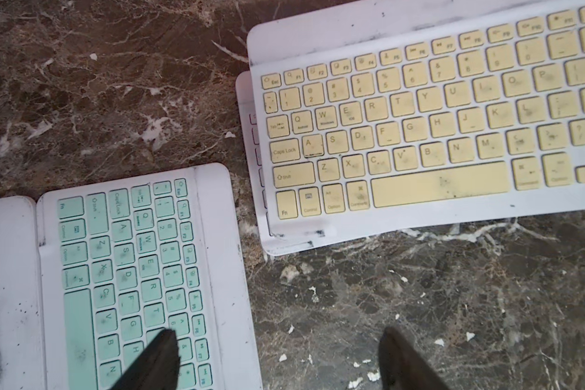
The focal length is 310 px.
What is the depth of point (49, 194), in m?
0.244
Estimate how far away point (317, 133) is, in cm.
22.0
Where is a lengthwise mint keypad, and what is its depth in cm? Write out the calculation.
Pixel: (133, 279)
Endpoints: (66, 330), (205, 316)
Apparent size = √((205 - 66)² + (330 - 316)²) = 140 px
True size ≈ 10.0 cm
Depth = focal length · true size / apparent size = 310 · 10.0 / 140 = 22.1 cm
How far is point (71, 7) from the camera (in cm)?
28.3
